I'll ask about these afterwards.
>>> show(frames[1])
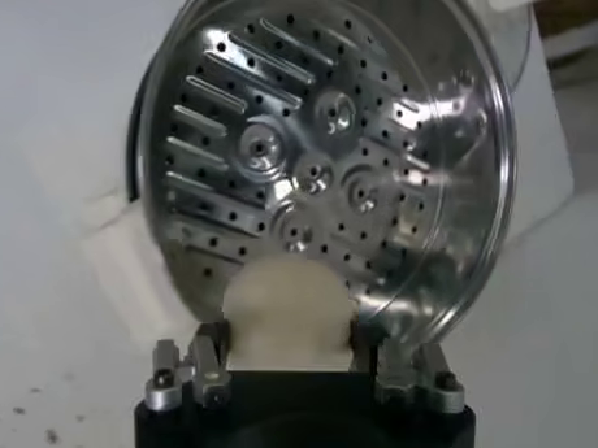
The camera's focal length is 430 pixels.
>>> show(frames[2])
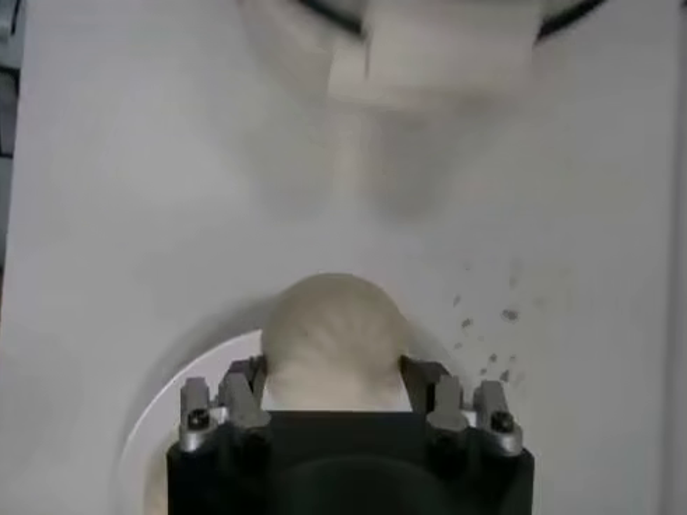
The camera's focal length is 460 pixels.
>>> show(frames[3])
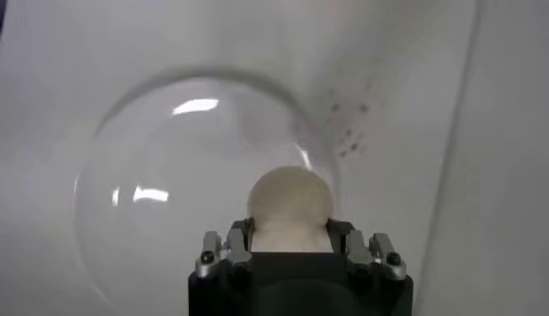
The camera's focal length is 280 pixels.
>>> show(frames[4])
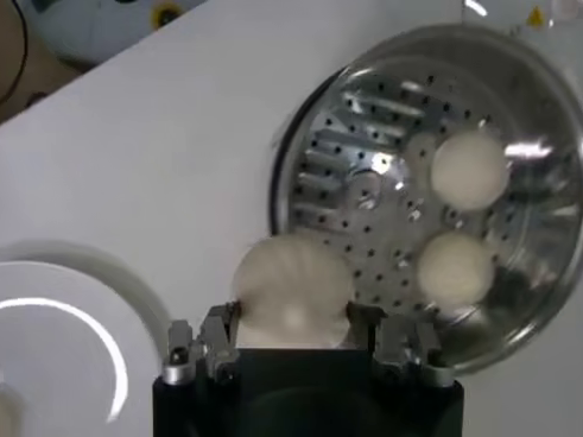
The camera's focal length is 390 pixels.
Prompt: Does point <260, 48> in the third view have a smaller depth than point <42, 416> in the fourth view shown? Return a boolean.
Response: true

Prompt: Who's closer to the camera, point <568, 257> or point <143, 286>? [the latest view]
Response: point <568, 257>

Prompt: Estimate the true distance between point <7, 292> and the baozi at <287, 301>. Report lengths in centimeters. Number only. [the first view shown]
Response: 30

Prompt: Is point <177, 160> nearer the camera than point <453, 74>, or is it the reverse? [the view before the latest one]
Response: point <177, 160>

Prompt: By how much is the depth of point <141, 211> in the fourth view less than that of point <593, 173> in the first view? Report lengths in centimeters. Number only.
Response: 39

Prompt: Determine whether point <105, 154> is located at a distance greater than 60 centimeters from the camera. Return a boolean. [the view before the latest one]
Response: false

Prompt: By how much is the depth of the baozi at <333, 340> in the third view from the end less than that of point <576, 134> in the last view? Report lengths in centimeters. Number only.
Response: 14

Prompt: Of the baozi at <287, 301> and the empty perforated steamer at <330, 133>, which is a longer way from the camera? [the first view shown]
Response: empty perforated steamer

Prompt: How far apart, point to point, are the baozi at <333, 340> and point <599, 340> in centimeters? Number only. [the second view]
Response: 32

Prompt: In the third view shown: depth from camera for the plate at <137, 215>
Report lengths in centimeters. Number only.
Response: 32

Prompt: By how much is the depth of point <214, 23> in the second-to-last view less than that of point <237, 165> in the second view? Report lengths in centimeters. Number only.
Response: 7

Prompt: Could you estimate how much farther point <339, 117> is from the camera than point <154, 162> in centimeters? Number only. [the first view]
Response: 8

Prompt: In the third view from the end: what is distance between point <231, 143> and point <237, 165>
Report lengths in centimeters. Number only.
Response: 2

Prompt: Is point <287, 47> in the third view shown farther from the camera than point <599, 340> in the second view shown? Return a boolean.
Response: false

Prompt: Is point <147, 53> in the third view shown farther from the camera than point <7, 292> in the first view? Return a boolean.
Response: false

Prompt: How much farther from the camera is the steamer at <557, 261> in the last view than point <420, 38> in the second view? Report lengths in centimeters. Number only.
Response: 17

